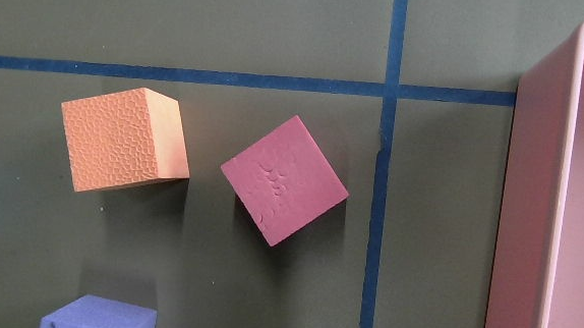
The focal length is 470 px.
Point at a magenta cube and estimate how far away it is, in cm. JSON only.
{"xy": [284, 179], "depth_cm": 29.7}
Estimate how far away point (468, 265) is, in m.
0.341
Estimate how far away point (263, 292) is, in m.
0.360
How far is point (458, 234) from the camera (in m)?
0.341
